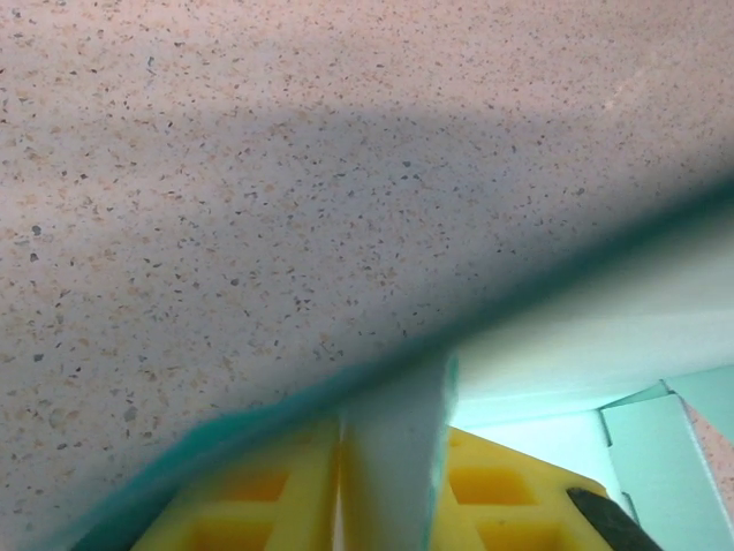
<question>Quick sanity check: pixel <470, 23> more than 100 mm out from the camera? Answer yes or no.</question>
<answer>Yes</answer>
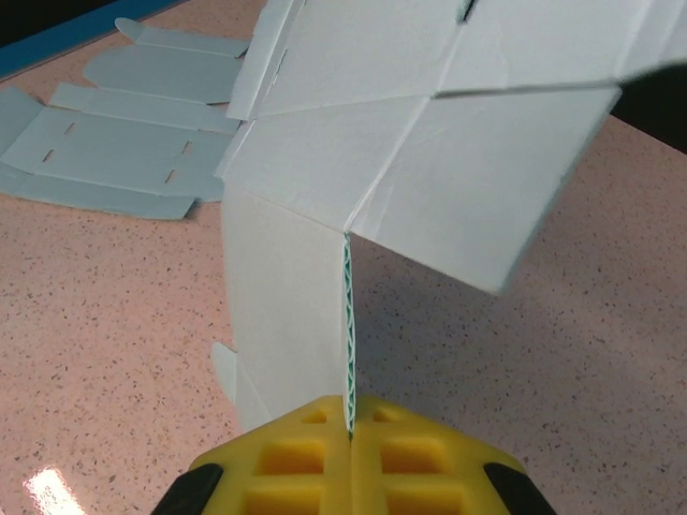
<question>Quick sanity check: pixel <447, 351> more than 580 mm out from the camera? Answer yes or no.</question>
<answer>No</answer>
